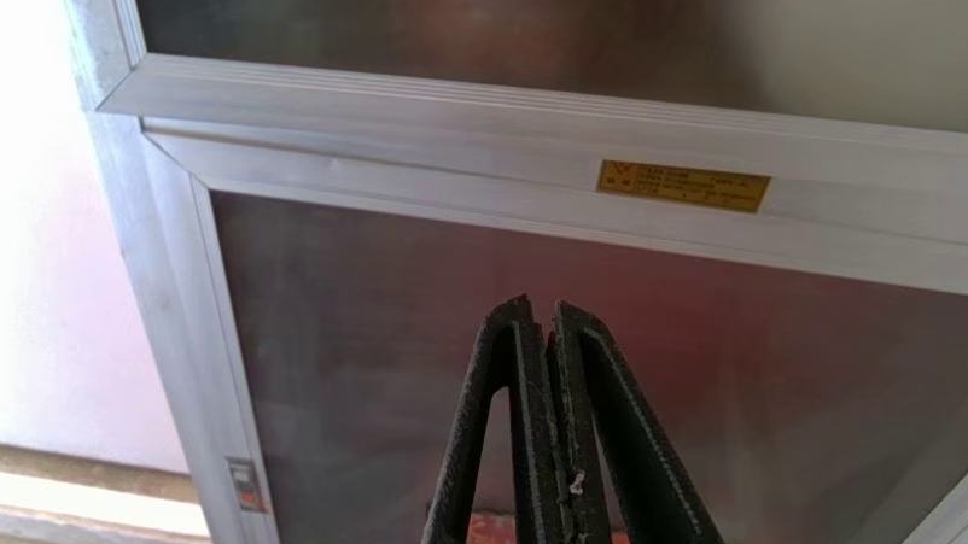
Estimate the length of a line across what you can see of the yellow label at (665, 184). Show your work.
Actual size: about 8.8 cm
Opposite edges: (598, 178), (764, 195)
Apparent size = sqrt((764 - 598)^2 + (195 - 178)^2) = 167 px
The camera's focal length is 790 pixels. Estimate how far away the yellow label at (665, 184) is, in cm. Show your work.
Distance from the camera = focal length * actual size / apparent size = 790 * 8.8 / 167 = 41.6 cm
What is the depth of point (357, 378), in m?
0.581
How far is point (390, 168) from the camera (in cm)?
44.1
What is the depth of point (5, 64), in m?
0.682
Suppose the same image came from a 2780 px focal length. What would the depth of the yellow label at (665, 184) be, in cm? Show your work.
Distance from the camera = focal length * actual size / apparent size = 2780 * 8.8 / 167 = 146.5 cm
